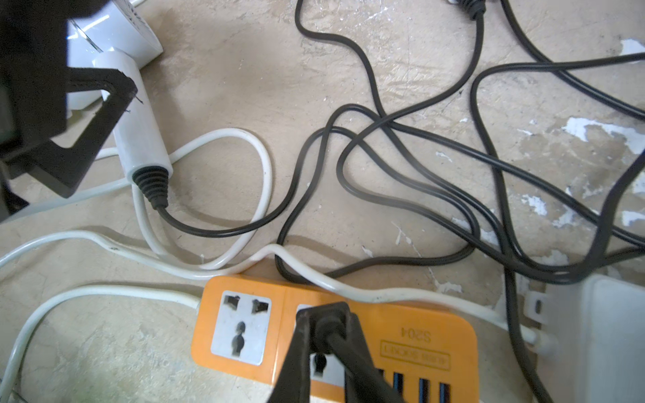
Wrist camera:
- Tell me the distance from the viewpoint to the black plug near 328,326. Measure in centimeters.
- Around 8.6 cm.
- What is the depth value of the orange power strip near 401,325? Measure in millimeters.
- 121 mm or so.
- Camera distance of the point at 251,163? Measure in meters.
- Close to 0.199 m.
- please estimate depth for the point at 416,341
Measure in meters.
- Around 0.118 m.
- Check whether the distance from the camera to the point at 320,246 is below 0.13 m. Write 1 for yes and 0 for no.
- 0
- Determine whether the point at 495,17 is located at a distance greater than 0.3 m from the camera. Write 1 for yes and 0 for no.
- 0
